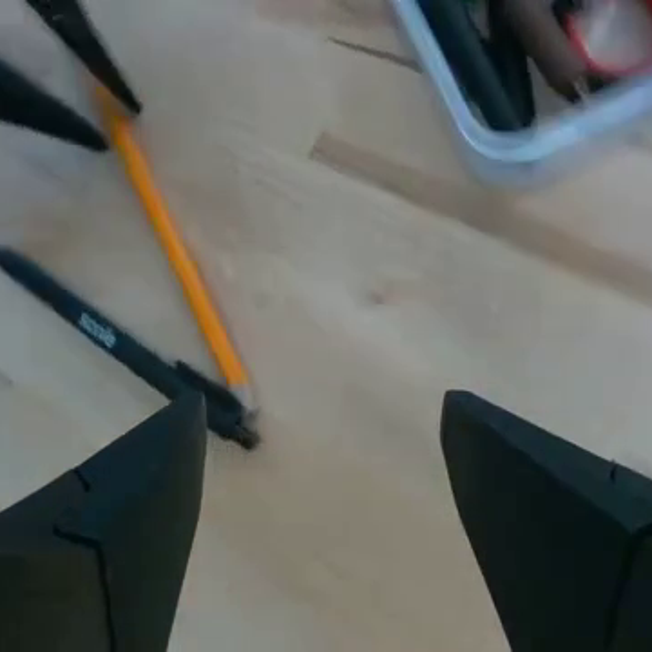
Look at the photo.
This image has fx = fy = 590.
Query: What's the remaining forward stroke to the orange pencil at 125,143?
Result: 15.6cm
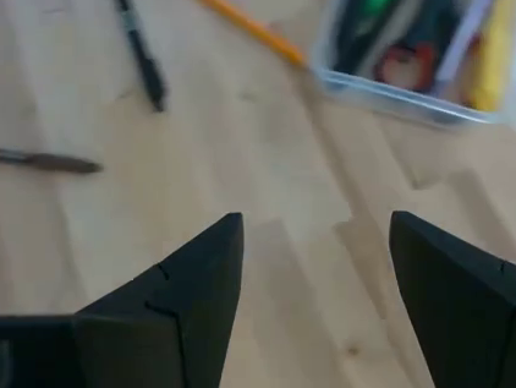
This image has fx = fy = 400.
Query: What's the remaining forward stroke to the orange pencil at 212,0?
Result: 23.1cm
